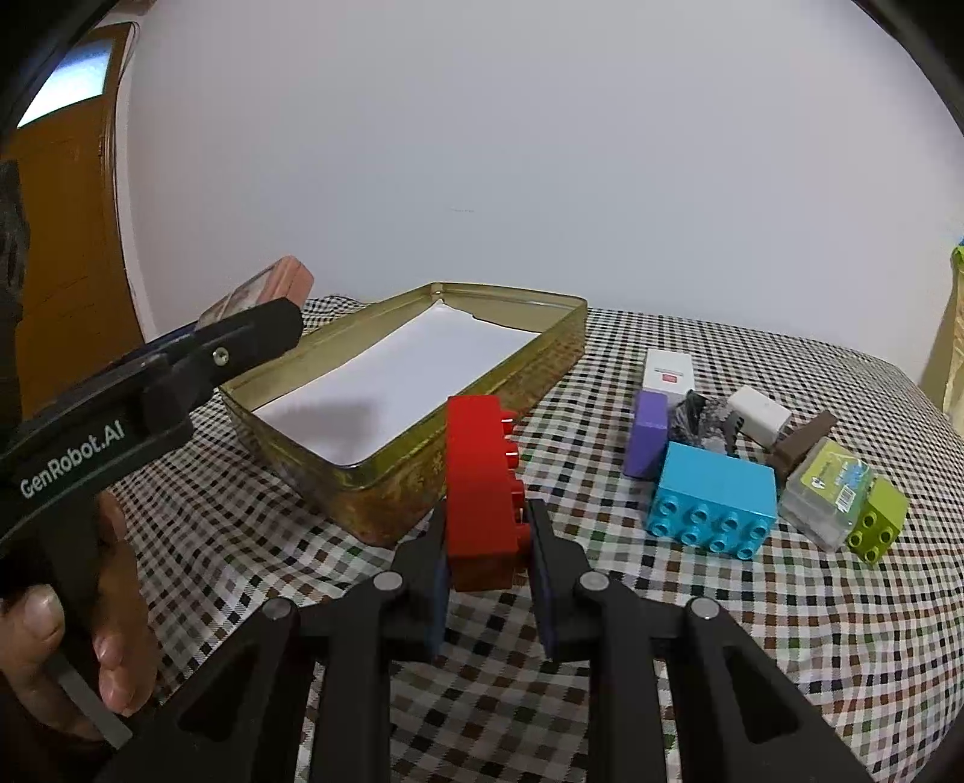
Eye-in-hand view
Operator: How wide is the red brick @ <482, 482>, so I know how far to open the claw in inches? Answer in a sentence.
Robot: The physical width of the red brick @ <482, 482> comes out to 0.9 inches.
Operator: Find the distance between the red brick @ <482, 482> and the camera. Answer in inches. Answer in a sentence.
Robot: The z-distance from the camera to the red brick @ <482, 482> is 4.2 inches.
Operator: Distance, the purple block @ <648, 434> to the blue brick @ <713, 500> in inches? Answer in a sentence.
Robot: From the purple block to the blue brick @ <713, 500> it is 1.9 inches.
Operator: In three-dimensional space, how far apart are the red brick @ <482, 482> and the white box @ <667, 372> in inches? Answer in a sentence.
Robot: The actual distance between the red brick @ <482, 482> and the white box is close to 6.8 inches.
